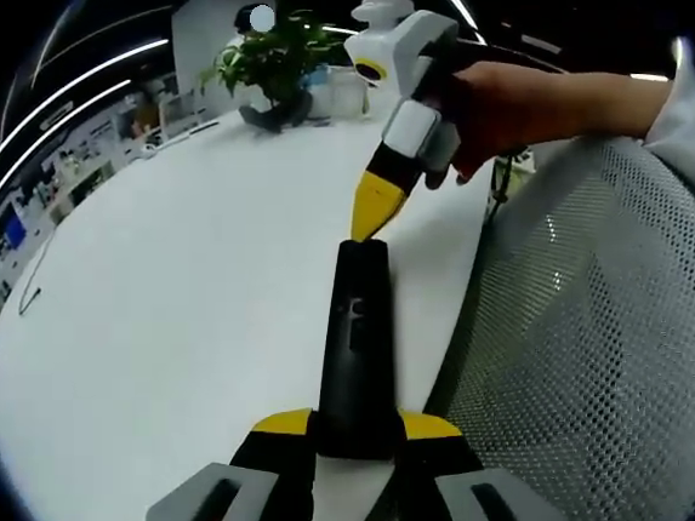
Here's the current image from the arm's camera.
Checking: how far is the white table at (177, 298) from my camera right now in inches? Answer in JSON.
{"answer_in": 7.2}
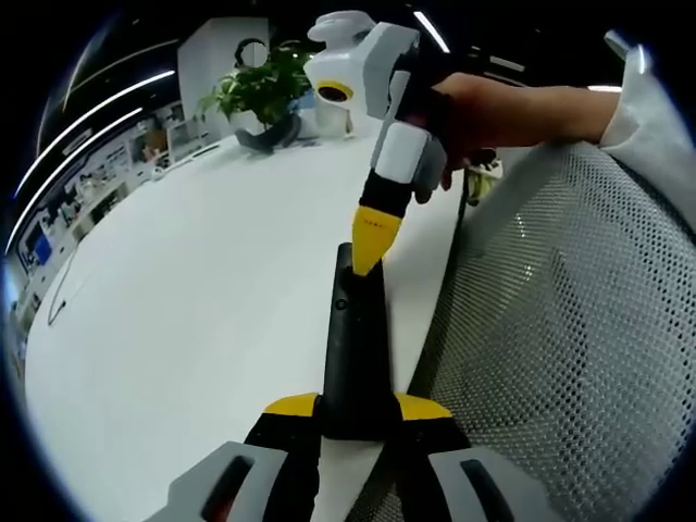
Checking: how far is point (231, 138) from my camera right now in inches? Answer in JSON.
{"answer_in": 31.2}
